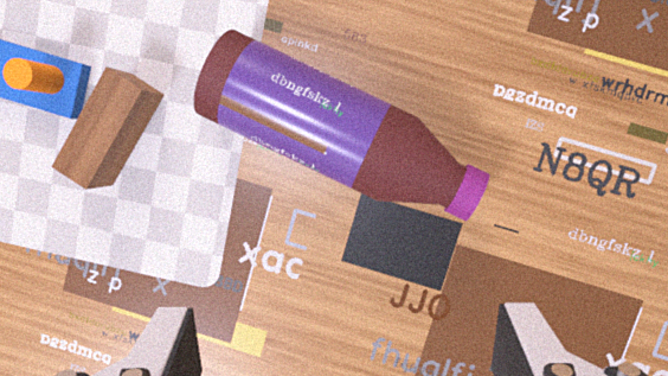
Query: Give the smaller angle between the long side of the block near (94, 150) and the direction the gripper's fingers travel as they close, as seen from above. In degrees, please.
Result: Roughly 57 deg
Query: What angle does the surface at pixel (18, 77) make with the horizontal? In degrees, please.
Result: Roughly 0 deg
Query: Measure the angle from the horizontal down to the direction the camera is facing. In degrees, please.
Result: Roughly 83 deg
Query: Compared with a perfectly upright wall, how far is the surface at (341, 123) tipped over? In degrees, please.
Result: Roughly 80 deg
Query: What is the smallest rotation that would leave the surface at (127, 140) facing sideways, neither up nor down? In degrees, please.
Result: Roughly 0 deg
